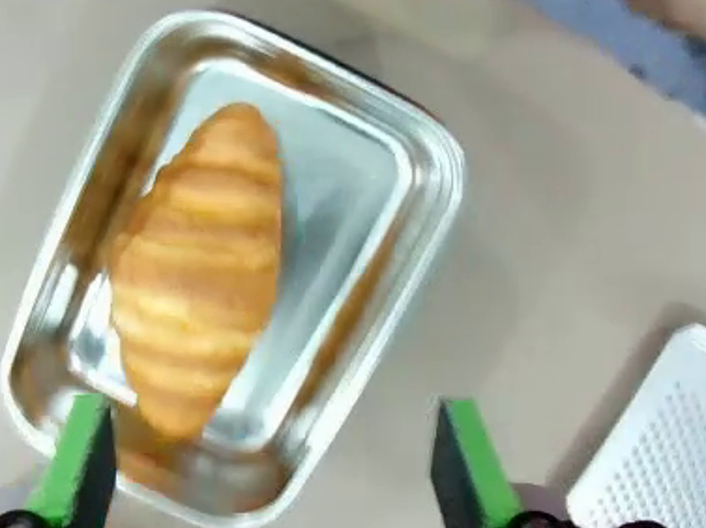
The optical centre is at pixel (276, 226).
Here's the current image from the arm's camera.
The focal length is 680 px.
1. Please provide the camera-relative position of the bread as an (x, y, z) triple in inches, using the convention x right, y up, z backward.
(-1.2, -0.5, -9.9)
